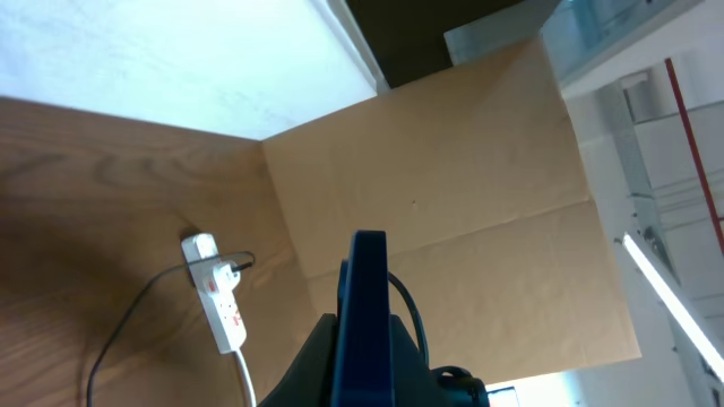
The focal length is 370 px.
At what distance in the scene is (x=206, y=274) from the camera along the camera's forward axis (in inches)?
23.76

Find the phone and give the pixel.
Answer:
(370,317)

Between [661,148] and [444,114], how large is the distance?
2.566 m

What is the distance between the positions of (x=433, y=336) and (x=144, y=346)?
0.702 meters

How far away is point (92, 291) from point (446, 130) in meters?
0.770

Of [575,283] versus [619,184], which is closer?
[575,283]

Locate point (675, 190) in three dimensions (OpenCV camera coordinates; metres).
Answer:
(2.231, -0.098, 2.607)

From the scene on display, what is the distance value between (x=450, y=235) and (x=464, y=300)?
0.172m

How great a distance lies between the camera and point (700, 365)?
113.00 inches

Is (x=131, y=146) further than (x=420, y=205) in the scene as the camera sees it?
No

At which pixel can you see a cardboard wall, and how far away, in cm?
(454, 204), 93.2 cm

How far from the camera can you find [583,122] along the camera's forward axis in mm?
3107

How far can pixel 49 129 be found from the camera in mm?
447

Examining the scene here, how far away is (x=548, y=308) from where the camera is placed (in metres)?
0.905

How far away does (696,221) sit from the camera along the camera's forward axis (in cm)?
259.7

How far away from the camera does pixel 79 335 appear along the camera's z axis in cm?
41.0

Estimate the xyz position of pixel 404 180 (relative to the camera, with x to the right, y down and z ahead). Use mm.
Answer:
(102, -62, 954)

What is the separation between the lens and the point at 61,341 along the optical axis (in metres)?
0.391
